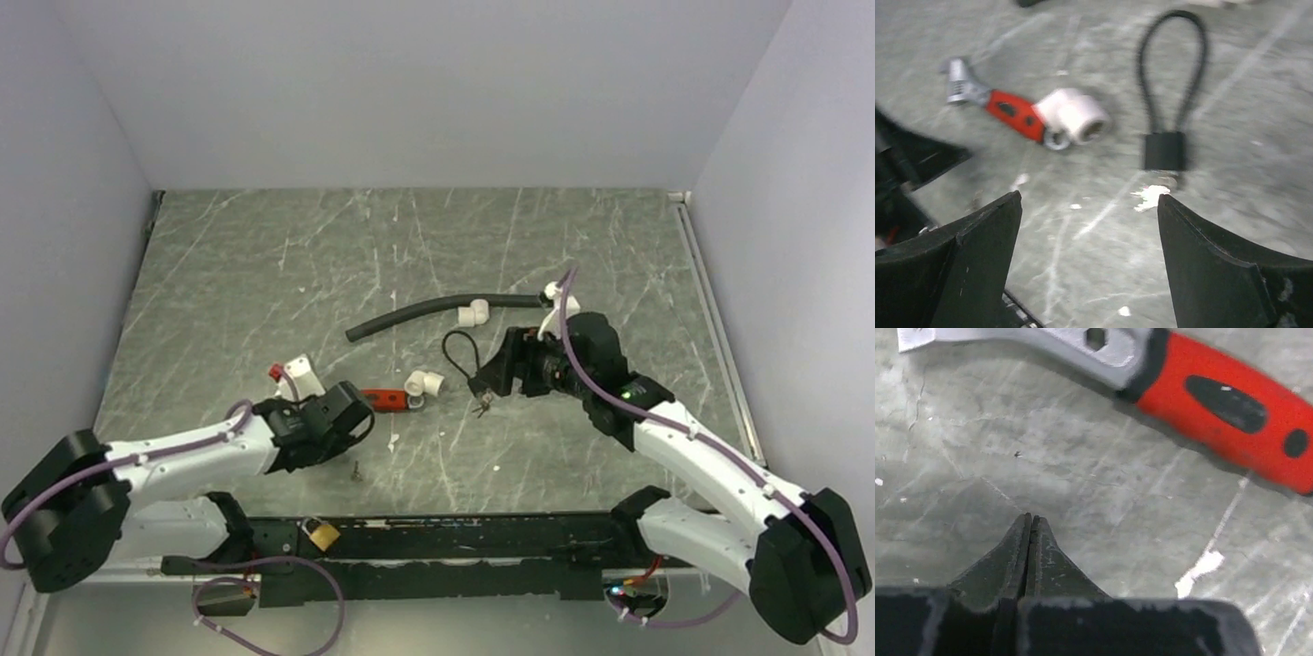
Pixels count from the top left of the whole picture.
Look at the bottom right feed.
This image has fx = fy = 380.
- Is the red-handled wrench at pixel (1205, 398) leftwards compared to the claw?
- No
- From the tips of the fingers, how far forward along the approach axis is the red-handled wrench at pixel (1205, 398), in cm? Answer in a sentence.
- The along-axis distance from the fingertips to the red-handled wrench at pixel (1205, 398) works out to 3.3 centimeters.
